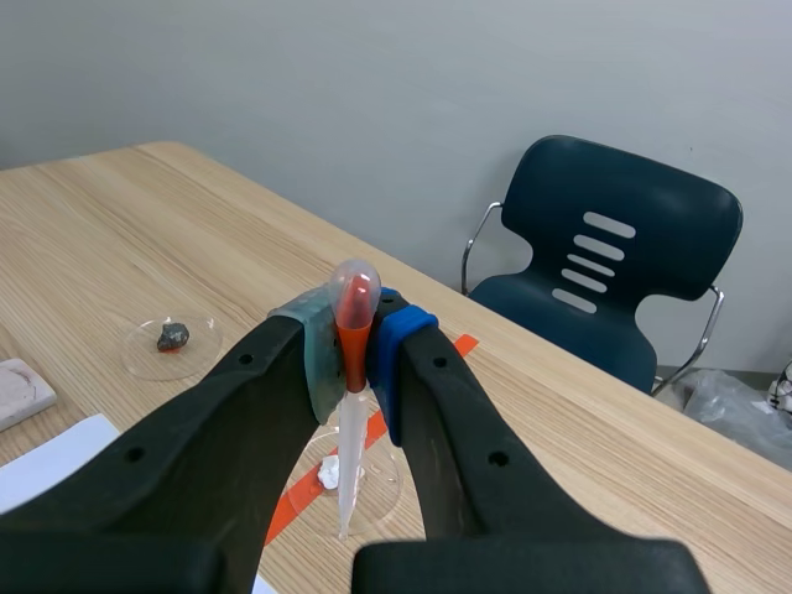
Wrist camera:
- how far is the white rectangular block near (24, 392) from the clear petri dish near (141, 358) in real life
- 3.6 inches
